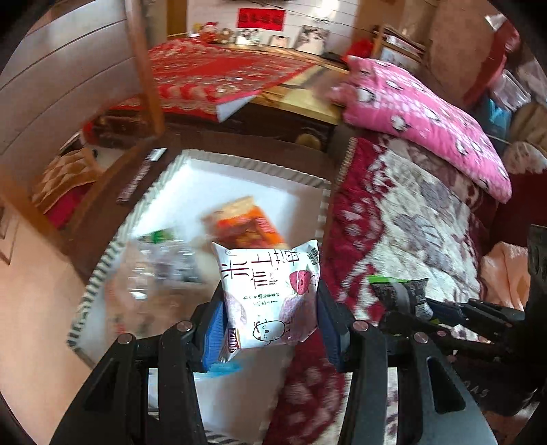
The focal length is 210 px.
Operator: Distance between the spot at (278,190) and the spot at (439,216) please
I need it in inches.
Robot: 14.3 inches
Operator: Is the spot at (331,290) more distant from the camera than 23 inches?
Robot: No
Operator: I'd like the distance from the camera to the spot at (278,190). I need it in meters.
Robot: 0.308 meters
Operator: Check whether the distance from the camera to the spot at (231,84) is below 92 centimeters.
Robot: Yes
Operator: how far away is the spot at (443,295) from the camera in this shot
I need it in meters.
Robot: 0.250 meters
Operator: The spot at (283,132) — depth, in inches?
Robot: 23.2 inches
